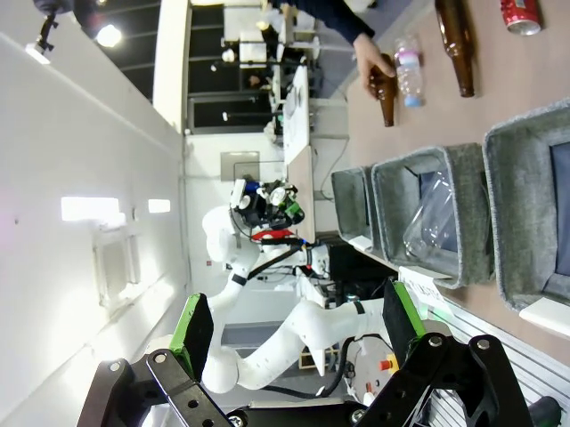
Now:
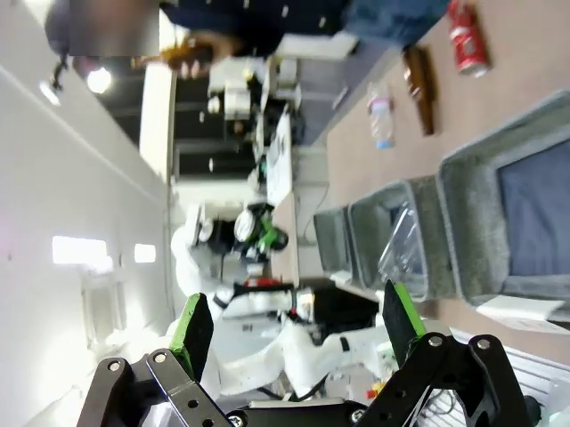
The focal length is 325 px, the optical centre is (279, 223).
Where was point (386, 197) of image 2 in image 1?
[415, 162]
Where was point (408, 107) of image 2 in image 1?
[442, 62]
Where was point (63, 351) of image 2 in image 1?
[75, 311]
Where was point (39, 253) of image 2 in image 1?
[48, 213]
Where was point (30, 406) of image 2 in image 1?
[38, 370]
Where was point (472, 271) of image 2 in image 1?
[514, 264]
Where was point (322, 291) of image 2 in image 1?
[339, 247]
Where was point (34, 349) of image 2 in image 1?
[44, 311]
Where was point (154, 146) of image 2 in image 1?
[168, 97]
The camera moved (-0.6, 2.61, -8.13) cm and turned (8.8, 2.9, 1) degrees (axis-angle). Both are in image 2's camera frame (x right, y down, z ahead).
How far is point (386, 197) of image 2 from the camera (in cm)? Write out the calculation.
Same point in image 1: (415, 162)
Lens distortion: too large to triangulate
Estimated depth ≈ 62.5 cm
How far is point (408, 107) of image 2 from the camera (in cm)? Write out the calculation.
Same point in image 1: (442, 62)
Lens distortion: too large to triangulate
Estimated depth ≈ 62.7 cm
